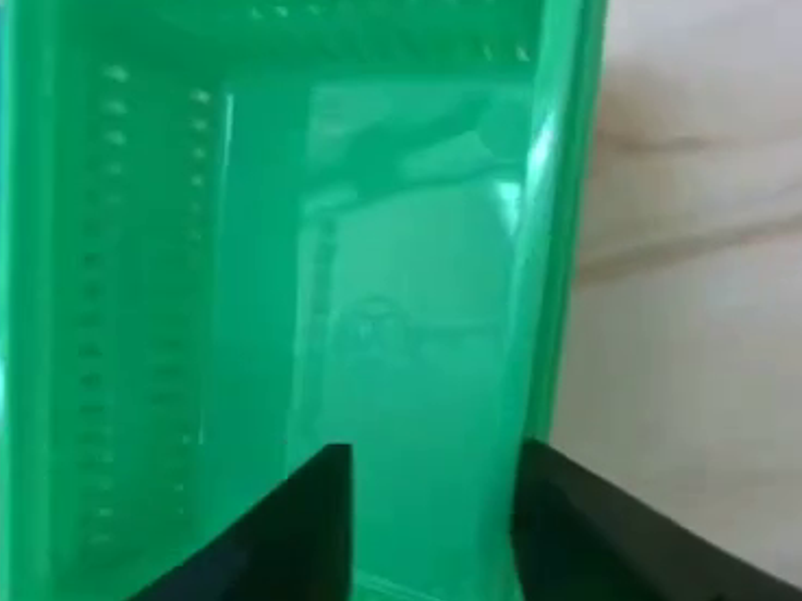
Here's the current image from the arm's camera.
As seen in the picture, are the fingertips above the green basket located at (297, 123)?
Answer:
No.
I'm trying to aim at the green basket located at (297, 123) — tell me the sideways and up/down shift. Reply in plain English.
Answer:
27 mm left and 48 mm up to line up with the green basket.
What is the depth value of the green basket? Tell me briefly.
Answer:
Estimated at 169 mm.
